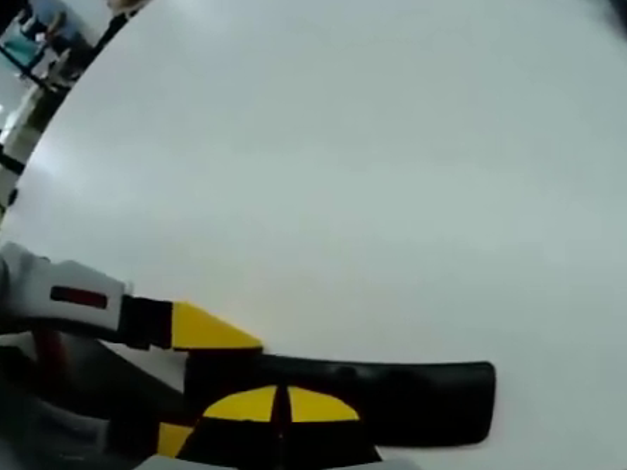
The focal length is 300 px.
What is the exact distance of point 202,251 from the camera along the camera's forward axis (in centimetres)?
17.9

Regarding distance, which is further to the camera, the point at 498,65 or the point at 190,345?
the point at 498,65

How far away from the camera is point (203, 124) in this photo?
232mm

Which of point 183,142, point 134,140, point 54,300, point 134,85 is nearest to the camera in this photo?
point 54,300

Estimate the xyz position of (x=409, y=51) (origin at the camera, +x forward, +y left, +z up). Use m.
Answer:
(0.200, -0.081, 0.148)

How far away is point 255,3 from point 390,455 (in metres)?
0.488

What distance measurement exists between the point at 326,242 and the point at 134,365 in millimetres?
148

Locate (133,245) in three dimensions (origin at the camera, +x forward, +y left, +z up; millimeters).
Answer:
(201, 139, -7)

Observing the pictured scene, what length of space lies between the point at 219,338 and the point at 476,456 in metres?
0.137

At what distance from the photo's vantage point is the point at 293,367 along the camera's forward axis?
0.128 meters

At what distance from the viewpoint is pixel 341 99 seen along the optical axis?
0.646 feet

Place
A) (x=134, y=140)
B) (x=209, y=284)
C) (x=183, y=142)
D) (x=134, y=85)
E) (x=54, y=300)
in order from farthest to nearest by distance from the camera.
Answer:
1. (x=134, y=85)
2. (x=134, y=140)
3. (x=183, y=142)
4. (x=209, y=284)
5. (x=54, y=300)

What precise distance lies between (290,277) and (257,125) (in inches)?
4.77

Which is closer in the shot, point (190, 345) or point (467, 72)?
point (190, 345)

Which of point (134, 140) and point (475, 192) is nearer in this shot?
point (475, 192)

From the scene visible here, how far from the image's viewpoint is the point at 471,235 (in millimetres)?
139

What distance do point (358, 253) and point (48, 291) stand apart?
14.7cm

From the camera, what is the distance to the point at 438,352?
12.3 cm

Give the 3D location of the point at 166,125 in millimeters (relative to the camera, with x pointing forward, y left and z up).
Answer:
(252, 139, 108)

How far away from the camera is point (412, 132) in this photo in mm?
171

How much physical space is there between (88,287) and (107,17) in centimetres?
404.2

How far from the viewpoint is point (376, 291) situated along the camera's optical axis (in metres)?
0.142

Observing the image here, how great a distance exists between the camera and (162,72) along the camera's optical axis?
0.312 m
